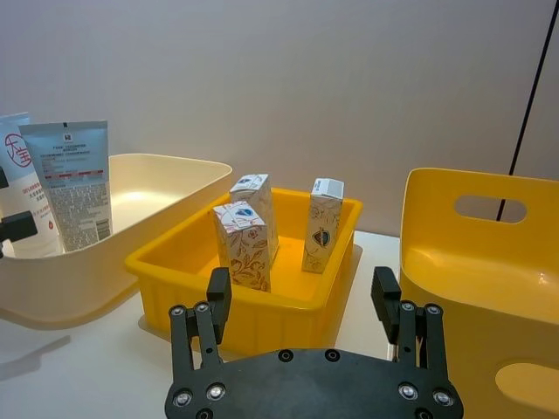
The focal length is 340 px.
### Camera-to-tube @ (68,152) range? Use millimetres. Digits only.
349

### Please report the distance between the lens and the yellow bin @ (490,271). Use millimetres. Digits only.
428

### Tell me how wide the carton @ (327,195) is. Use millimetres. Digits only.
33

